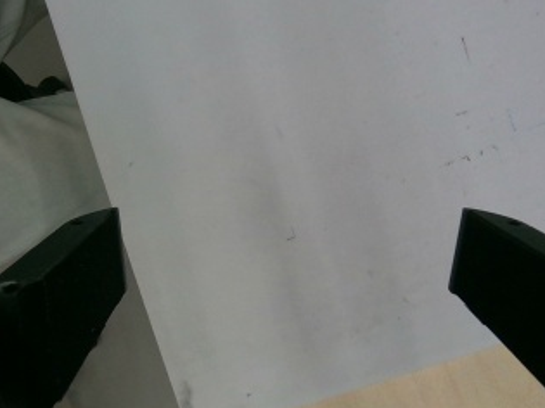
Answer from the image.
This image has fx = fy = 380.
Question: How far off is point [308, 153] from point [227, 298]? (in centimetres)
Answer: It's about 10.4 centimeters.

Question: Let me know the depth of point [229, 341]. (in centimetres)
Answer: That's 23.7 centimeters.

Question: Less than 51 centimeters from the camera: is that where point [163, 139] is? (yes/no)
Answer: yes

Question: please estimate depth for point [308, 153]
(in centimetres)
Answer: I'd say 23.6 centimeters.

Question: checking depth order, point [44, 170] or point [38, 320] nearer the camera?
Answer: That's point [38, 320].

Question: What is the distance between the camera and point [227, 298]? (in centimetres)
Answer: It's about 23.6 centimeters away.

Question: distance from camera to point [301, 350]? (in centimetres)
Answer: Point [301, 350] sits about 23.9 centimeters away.

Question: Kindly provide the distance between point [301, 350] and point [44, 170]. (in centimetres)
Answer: Straight line: 28.9 centimeters.

